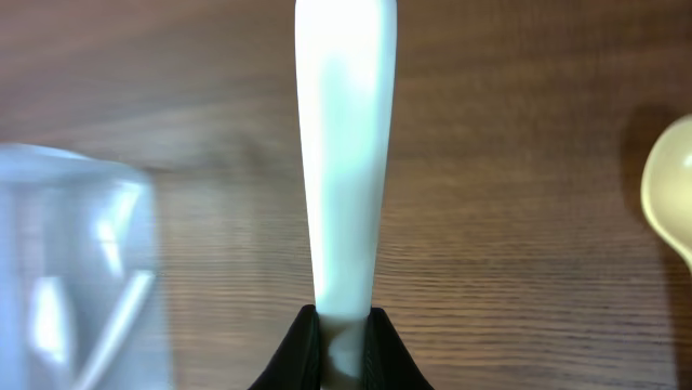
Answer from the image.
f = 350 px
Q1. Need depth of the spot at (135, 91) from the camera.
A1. ~22.7 cm

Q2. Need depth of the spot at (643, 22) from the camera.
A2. ~14.8 cm

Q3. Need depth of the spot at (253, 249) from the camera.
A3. ~20.2 cm

